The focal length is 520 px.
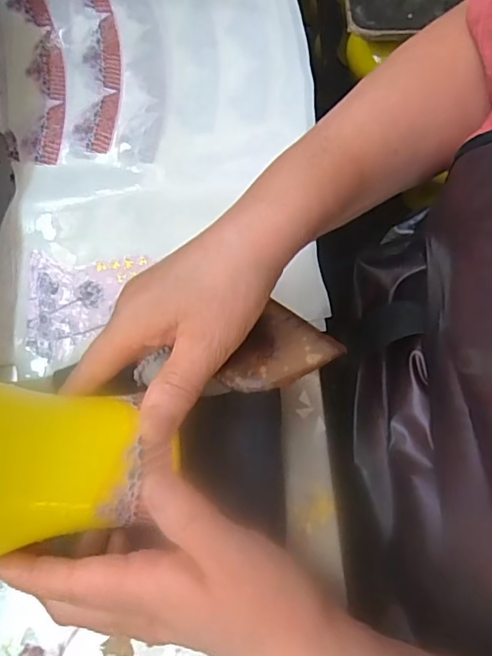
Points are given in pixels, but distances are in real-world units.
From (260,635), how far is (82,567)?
86 millimetres

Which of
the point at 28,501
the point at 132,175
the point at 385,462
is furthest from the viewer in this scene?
the point at 132,175

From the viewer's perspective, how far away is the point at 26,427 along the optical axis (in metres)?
0.260

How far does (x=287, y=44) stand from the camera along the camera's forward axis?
0.445 meters

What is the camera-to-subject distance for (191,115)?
1.421 feet

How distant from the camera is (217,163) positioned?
0.418 metres

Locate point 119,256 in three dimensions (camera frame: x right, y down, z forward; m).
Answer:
(-0.098, -0.059, 0.401)

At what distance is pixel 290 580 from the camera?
245mm

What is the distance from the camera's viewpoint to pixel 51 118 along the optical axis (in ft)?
1.442

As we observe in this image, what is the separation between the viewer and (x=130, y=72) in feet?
1.461

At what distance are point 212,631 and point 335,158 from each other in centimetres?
23.3

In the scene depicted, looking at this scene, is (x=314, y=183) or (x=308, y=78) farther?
(x=308, y=78)

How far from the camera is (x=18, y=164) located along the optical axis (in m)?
0.430

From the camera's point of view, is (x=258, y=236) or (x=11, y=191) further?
(x=11, y=191)

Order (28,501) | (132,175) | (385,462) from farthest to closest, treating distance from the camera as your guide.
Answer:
(132,175) → (385,462) → (28,501)

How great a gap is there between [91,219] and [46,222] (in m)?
0.035

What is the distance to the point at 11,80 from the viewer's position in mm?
452

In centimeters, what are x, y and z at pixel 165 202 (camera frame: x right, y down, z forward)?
(-6.4, -10.3, 40.5)

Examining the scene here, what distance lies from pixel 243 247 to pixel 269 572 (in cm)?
14.9

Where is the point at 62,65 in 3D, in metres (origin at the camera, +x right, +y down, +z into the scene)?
(-0.168, -0.244, 0.454)

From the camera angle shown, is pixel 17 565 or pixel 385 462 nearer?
pixel 17 565

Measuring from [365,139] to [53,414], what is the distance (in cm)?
22.2

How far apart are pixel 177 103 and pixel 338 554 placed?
14.69 inches
